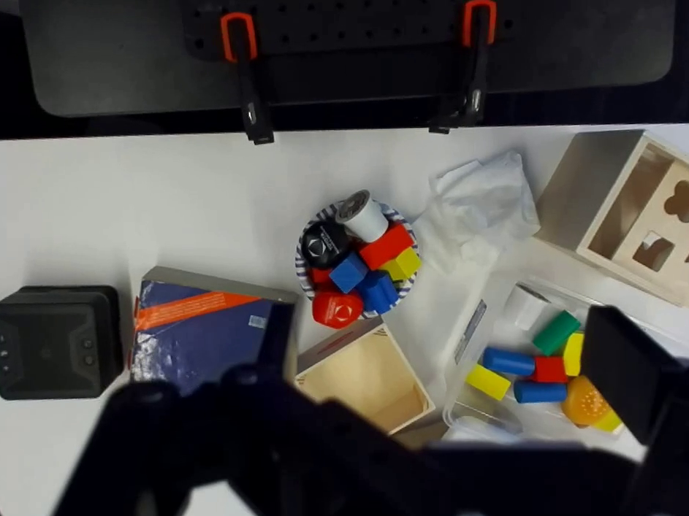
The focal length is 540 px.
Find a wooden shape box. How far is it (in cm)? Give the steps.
Position in the image: (656, 218)
Edges: (617, 278), (683, 159)
Apparent span = sqrt((683 - 617)^2 + (278 - 159)^2) = 136 px
Actual span ≈ 13.9 cm
Depth = focal length * actual span / apparent span = 540 * 13.9 / 136 = 55.2 cm
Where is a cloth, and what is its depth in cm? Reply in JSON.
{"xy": [484, 201], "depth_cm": 62.9}
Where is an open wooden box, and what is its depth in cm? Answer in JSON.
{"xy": [370, 373], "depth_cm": 72.1}
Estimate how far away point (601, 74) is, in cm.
51.5
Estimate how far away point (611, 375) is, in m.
0.144
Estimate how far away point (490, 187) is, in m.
0.635
